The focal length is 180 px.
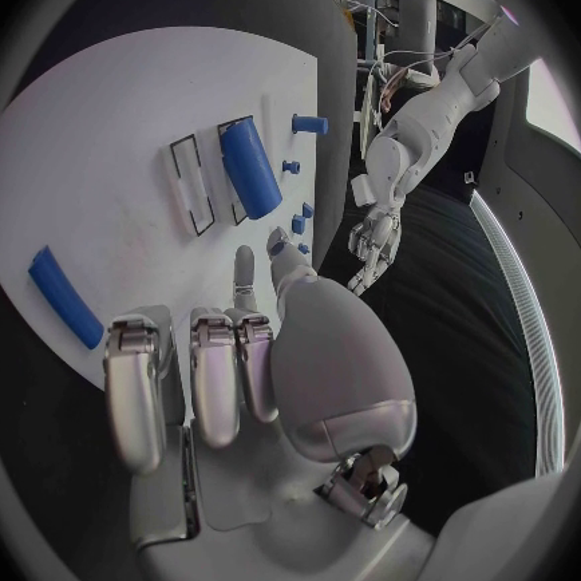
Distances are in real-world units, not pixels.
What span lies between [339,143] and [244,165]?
42.5cm

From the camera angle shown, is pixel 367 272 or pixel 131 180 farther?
pixel 367 272

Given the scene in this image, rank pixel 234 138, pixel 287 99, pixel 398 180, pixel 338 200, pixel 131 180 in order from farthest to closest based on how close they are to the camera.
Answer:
pixel 338 200, pixel 398 180, pixel 287 99, pixel 234 138, pixel 131 180

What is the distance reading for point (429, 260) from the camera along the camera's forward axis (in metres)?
1.091

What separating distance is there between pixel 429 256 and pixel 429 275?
0.188m

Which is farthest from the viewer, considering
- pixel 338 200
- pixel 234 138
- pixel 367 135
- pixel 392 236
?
pixel 367 135

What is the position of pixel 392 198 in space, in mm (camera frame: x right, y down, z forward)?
(202, -143, 307)

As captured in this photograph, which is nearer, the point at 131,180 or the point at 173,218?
the point at 131,180

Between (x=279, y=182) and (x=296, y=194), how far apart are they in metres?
0.062

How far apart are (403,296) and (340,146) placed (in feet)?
2.513

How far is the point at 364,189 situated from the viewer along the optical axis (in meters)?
0.315

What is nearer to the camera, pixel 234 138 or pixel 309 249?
pixel 234 138

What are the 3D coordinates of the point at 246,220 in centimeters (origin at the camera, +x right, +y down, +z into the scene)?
(-4.4, -5.8, 17.8)

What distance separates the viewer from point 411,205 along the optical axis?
1.496m

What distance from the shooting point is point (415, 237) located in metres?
1.212

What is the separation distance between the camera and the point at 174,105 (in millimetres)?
76

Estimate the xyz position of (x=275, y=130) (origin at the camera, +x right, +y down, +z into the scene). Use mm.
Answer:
(-15, -140, 168)

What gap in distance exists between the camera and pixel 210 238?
14.2cm

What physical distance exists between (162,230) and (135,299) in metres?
0.041

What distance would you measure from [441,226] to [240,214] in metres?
2.007

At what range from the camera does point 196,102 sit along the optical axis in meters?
0.087

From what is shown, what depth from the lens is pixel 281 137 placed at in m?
0.182

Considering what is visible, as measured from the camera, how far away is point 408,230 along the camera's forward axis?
4.101 ft
